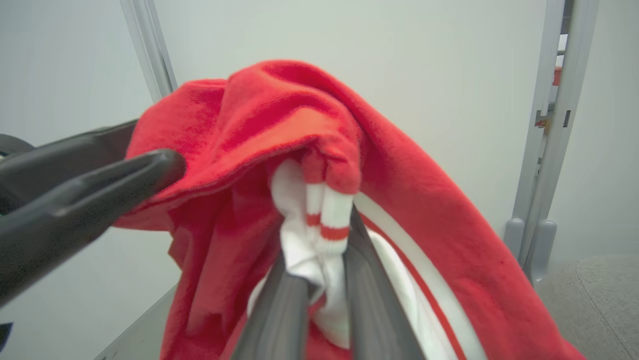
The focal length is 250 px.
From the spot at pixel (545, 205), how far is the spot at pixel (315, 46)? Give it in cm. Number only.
62
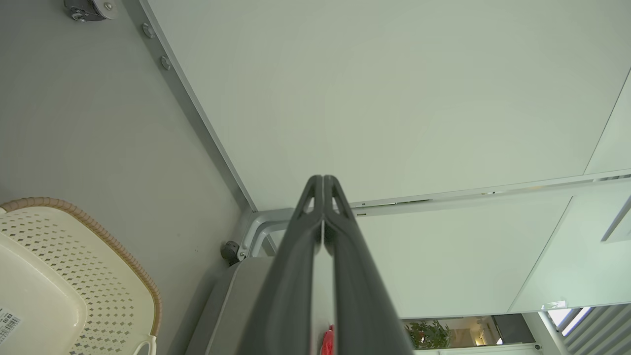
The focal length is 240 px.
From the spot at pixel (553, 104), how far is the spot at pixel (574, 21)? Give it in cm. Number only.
19
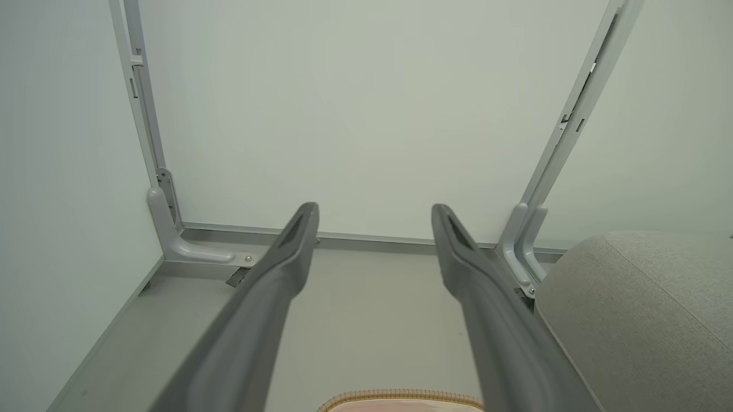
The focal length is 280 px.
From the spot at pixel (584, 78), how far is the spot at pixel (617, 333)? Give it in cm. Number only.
53
